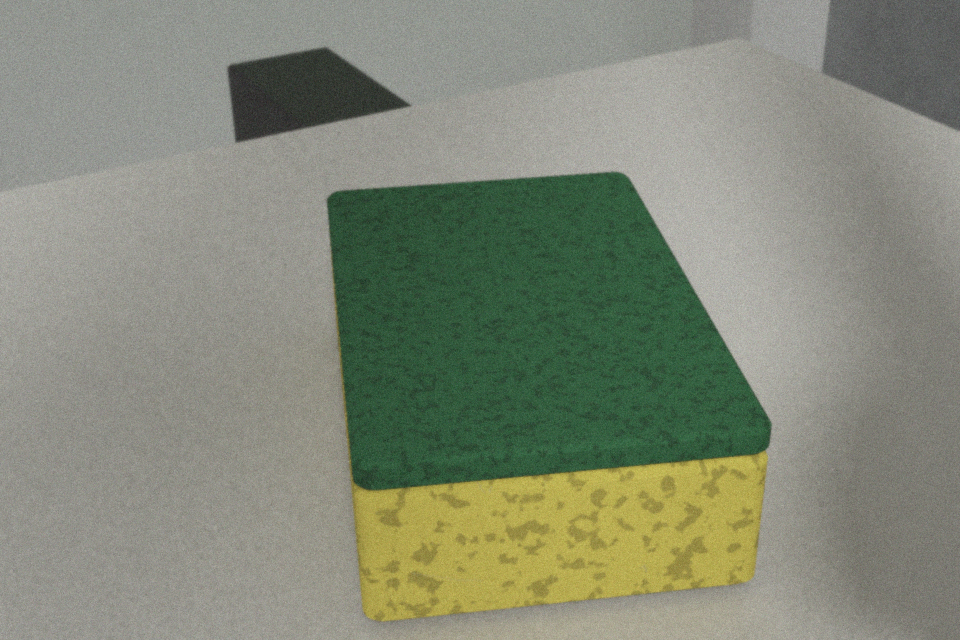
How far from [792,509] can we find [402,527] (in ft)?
0.284

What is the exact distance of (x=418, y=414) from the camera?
23.8 cm

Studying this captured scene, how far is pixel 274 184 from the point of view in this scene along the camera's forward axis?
416 millimetres

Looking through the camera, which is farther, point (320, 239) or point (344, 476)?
point (320, 239)

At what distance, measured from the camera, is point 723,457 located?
0.773 ft

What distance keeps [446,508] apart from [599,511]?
2.7cm

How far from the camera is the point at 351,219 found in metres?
0.308

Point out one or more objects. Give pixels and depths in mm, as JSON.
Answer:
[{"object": "sponge", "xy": [535, 400], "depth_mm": 242}]

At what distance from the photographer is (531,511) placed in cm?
23.5

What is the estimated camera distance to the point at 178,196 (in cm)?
40.9

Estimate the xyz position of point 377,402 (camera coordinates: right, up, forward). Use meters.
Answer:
(-0.019, -0.015, 0.242)

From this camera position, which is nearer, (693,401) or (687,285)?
(693,401)

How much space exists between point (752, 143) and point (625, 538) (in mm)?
230

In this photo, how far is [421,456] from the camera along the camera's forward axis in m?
0.227

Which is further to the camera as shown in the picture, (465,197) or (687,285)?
(465,197)

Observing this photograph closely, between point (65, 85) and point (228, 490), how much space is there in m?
2.515

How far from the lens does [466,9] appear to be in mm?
3024

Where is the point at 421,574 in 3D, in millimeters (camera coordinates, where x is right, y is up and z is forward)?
(-10, -45, 238)
